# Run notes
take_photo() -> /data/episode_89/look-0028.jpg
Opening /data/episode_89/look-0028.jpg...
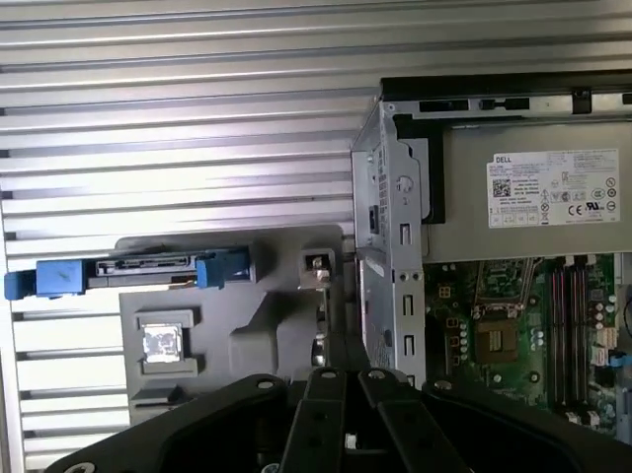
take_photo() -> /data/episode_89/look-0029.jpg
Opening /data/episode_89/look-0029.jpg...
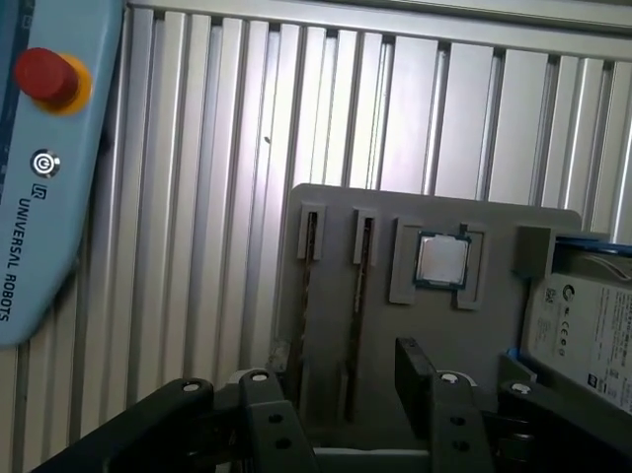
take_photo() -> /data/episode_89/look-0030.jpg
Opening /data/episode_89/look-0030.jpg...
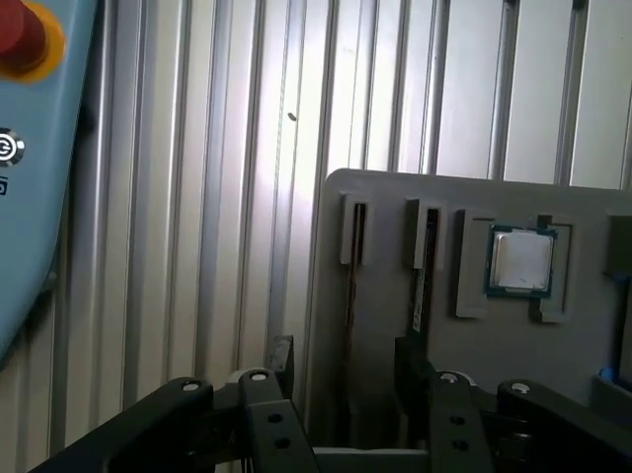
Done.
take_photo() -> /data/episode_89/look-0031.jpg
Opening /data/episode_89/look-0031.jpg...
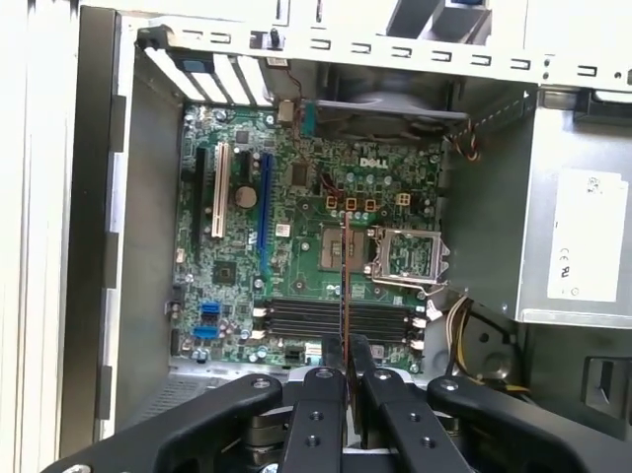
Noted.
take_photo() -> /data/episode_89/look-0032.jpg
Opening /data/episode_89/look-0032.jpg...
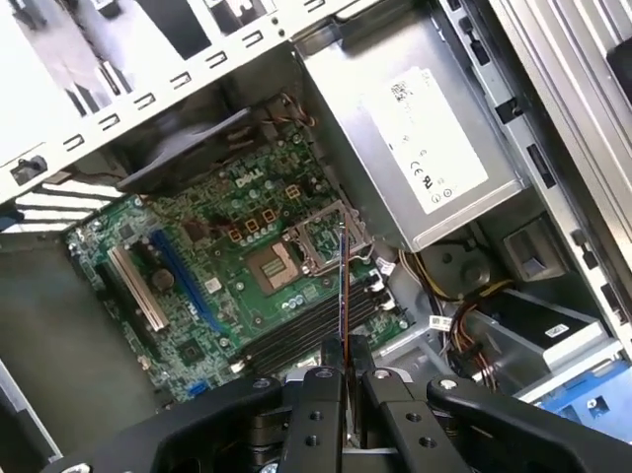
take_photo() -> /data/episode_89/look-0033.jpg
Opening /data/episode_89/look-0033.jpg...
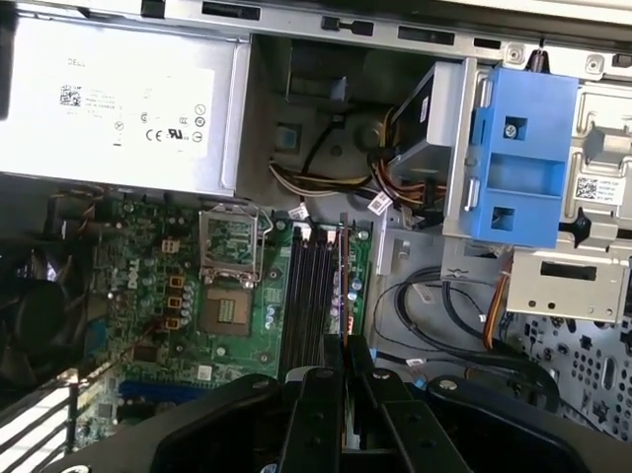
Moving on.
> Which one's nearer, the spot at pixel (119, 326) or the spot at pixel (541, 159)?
the spot at pixel (541, 159)
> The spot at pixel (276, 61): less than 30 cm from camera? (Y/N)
Y
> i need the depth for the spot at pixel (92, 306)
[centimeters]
33.1 cm
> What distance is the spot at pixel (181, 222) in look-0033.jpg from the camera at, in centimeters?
32.4 cm
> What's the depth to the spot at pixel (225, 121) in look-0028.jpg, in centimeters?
37.4 cm
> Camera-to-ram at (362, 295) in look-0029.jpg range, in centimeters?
26.9 cm
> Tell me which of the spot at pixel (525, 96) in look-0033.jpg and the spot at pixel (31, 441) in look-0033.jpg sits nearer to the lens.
the spot at pixel (525, 96) in look-0033.jpg
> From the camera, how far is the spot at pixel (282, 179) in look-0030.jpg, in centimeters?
21.6 cm
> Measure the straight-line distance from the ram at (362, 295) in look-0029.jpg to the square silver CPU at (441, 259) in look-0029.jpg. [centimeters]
5.8 cm
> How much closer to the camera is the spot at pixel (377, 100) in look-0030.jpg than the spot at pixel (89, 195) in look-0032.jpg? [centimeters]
9.6 cm
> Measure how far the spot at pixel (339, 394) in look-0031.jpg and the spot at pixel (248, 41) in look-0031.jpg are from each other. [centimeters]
18.6 cm
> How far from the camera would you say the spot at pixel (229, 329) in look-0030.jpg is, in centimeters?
22.0 cm
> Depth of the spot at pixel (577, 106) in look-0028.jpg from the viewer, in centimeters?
21.1 cm
